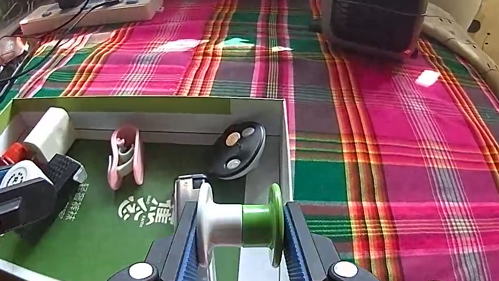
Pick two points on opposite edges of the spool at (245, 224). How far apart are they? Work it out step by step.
Real size ≈ 3.0 cm
Opposite edges: (196, 224), (283, 225)
Size in pixels = √((283 - 196)² + (225 - 224)²) = 87 px
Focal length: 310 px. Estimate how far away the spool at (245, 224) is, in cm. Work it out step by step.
Depth = focal length × real size / size in pixels = 310 × 3.0 / 87 = 10.7 cm
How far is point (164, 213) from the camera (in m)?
0.186
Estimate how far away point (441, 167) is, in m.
0.208
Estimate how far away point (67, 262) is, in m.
0.158
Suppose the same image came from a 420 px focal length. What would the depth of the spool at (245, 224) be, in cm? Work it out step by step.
Depth = focal length × real size / size in pixels = 420 × 3.0 / 87 = 14.5 cm
